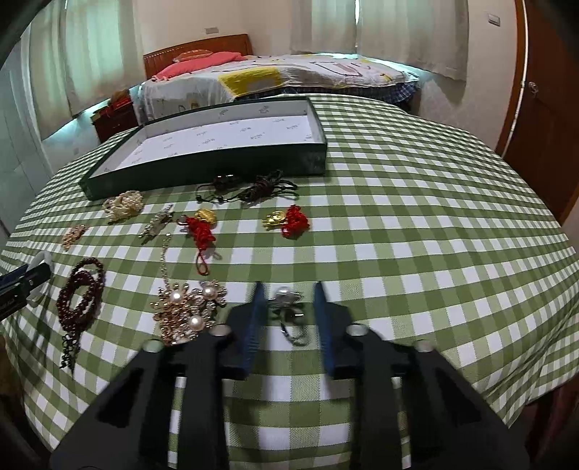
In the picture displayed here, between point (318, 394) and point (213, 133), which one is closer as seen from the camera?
point (318, 394)

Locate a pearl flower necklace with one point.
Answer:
(184,310)

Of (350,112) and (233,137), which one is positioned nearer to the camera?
(233,137)

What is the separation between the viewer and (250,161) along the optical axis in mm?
205

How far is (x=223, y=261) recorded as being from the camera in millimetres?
152

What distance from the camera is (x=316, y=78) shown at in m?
0.725

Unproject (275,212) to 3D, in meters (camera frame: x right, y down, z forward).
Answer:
(-0.011, -0.017, 0.177)

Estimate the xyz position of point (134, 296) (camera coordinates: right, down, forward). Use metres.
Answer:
(-0.114, 0.047, 0.131)

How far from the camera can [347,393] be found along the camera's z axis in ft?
0.289

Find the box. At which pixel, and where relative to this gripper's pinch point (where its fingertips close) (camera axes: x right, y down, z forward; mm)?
(216, 167), offset (-74, -102, 79)

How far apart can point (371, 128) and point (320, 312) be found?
326 mm

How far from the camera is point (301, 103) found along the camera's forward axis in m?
0.343

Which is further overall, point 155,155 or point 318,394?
point 155,155

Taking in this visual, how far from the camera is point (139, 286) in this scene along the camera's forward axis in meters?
0.137

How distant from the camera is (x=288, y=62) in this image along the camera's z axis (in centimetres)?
89.9

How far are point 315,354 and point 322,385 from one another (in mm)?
18

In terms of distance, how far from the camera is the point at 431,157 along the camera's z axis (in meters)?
0.258

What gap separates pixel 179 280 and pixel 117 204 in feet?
0.449

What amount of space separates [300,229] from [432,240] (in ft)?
0.360
